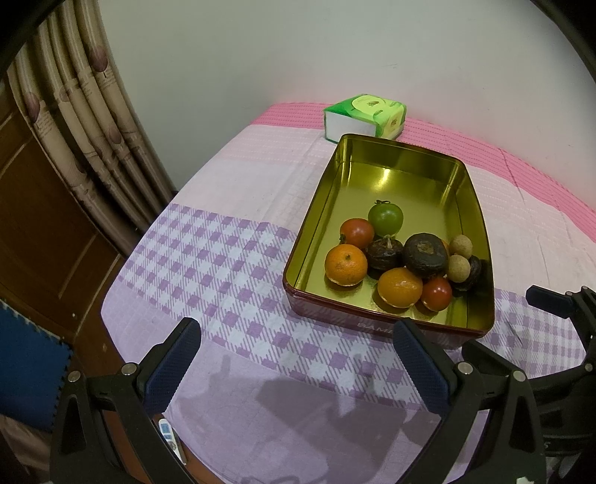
Now determine: the spot at pixel x=215, y=107 or the spot at pixel x=465, y=103, which is farther from the camera? Answer in a sentence.
Answer:
The spot at pixel x=215, y=107 is the farther one.
Give the depth of the spot at pixel x=104, y=280 relative to the camera. Round it. Tell me briefly.
Answer:
About 35 inches from the camera.
How far from the camera would you say the spot at pixel x=127, y=200 is? Round it. Tell me briefly.
Answer:
31 inches from the camera.
Depth of the spot at pixel x=113, y=300 from the viewer? Round it. Tell me briefly.
Answer:
Looks like 9 inches.
What's the depth to the spot at pixel x=288, y=277? Round it. Tell me briefly.
Answer:
Approximately 7 inches.
